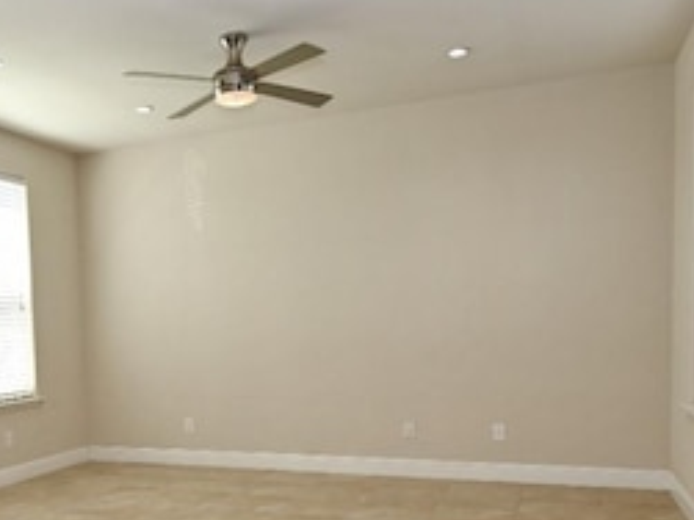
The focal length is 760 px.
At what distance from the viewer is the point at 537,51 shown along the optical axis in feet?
17.5

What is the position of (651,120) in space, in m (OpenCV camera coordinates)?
(1.91, -0.85, 5.88)

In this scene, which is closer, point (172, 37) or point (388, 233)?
point (172, 37)

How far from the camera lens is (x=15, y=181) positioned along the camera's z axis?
19.5 ft

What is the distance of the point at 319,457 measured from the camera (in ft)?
20.1

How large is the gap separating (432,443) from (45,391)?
127 inches

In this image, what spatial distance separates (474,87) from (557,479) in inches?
113

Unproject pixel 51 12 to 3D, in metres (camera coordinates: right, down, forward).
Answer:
(-1.51, -1.25, 3.86)

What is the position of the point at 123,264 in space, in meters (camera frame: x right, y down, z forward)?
(-2.03, 0.03, 6.68)

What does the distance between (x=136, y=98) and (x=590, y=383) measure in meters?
3.76

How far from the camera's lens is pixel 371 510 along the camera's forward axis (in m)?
4.87

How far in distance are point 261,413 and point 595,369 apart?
2.49m

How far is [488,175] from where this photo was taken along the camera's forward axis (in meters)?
6.07

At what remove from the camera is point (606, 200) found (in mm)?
5894

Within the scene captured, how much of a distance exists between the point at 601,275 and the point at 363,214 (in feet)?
5.62

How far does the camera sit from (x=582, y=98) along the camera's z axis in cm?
599

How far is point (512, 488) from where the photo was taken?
5610 mm

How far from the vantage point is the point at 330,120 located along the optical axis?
632 centimetres

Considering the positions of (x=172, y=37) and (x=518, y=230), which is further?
(x=518, y=230)

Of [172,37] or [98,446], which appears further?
[98,446]

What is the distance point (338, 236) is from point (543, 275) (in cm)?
151
